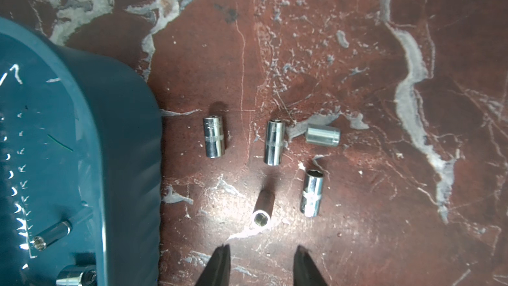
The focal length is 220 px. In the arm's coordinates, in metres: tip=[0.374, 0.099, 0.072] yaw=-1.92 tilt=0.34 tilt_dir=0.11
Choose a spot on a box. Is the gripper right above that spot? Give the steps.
Box: pixel (128, 150)
Going straight down, the gripper lands at: (270, 209)
Offset right in the picture ≈ -0.070 m
Offset up in the picture ≈ 0.040 m
Picture right, in the arm's axes = (cos(yaw), sin(yaw)) = (cos(-1.92), sin(-1.92)) = (-0.342, -0.940)
Picture up, in the arm's axes = (-sin(yaw), cos(yaw)) = (0.940, -0.342)
Move = offset right · picture right + offset up · picture up = -0.070 · (-0.342, -0.940) + 0.040 · (0.940, -0.342) = (0.062, 0.052) m
New position = tip + move = (0.374, 0.099) + (0.062, 0.052) = (0.436, 0.151) m
Length of the move = √(0.062² + 0.052²) = 0.081 m
Lined up (within 0.02 m)? 0.081 ≥ 0.02, so no
